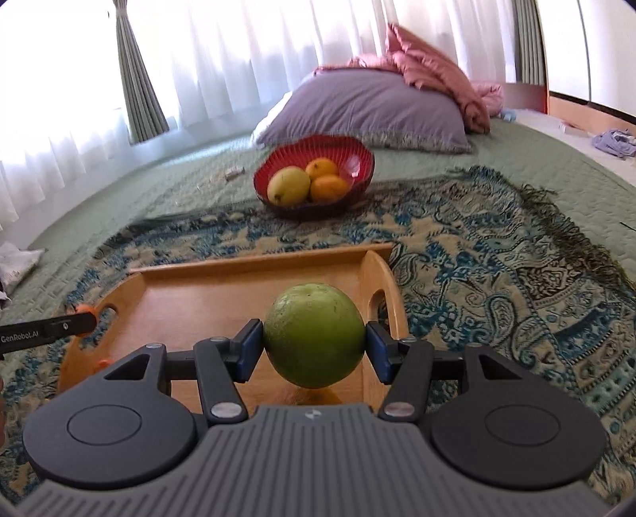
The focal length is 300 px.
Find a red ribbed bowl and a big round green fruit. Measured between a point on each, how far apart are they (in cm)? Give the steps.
Red ribbed bowl: at (358, 157), depth ≈ 51.2 cm
Big round green fruit: at (314, 335), depth ≈ 11.7 cm
Difference across the image ≈ 22.0 cm
Depth difference = 51.2 - 11.7 = 39.5 cm
Total distance = sqrt(difference across the image^2 + depth difference^2) = sqrt(22.0^2 + 39.5^2) = 45.2 cm
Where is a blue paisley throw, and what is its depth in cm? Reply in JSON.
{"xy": [497, 259], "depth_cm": 29.2}
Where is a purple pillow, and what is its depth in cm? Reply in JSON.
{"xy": [370, 107], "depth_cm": 74.8}
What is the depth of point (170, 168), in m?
1.178
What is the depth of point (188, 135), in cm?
156.1
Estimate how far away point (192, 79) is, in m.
1.348
